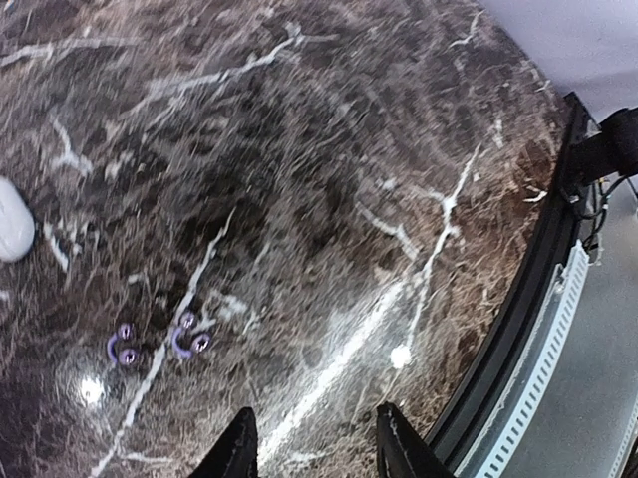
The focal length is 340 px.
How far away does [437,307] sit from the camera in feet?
0.913

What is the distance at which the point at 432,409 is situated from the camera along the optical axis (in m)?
0.256

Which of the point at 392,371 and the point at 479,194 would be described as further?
the point at 479,194

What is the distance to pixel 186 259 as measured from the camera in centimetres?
22.5

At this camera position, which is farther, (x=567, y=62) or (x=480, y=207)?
(x=567, y=62)

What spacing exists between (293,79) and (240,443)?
28.9cm

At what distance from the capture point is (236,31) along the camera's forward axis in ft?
0.918

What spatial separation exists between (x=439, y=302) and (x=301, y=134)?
0.605 ft

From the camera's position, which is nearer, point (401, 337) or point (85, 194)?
point (85, 194)

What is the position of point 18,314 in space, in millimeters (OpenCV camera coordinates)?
(-207, 52, 176)

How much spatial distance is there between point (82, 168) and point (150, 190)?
5.9 centimetres

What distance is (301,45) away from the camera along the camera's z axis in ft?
0.977

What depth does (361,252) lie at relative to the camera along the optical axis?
267 mm

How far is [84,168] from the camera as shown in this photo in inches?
8.40

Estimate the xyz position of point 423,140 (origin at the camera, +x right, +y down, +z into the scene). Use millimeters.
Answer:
(111, -98, 315)

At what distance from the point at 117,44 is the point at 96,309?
9.07 inches

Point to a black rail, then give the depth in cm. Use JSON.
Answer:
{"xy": [519, 299], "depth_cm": 31.3}

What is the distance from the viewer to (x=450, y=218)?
0.303 metres
